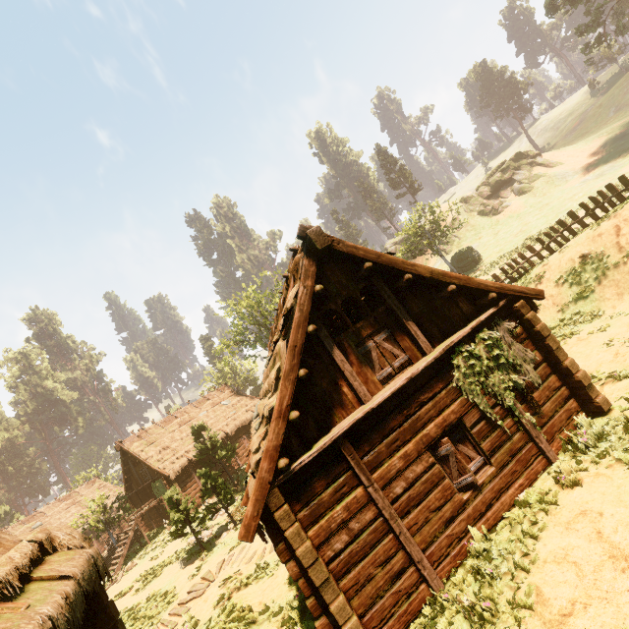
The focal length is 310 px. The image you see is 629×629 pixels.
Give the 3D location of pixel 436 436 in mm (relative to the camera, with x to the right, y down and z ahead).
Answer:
(2774, 2774, 7129)

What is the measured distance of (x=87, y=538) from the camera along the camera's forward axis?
19.7 feet

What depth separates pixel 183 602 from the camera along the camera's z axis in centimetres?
1215

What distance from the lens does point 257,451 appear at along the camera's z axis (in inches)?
285

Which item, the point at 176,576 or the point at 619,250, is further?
the point at 176,576

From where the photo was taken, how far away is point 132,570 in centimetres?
1962

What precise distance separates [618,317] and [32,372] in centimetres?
9487

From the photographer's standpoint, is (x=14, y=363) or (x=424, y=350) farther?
(x=14, y=363)

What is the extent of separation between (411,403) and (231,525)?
18.2 metres

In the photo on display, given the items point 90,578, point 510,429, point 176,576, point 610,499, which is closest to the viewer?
point 90,578

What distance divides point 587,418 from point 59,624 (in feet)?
35.9

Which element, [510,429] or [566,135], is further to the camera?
[566,135]

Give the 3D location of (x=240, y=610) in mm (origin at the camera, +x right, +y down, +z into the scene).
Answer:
(-2140, 8546, 9070)

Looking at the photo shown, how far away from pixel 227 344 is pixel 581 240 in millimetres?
32490

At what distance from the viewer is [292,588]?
368 inches

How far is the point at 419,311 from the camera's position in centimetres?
834

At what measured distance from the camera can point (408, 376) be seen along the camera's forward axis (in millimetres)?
7250

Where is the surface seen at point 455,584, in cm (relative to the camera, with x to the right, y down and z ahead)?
(276, 527, 614)

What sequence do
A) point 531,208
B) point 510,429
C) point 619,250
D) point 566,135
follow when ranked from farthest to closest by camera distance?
point 566,135
point 531,208
point 619,250
point 510,429

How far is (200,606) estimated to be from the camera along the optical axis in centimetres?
1111

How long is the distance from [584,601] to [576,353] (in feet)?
30.7

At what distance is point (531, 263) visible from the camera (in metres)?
19.2

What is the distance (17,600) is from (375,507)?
5.64 m
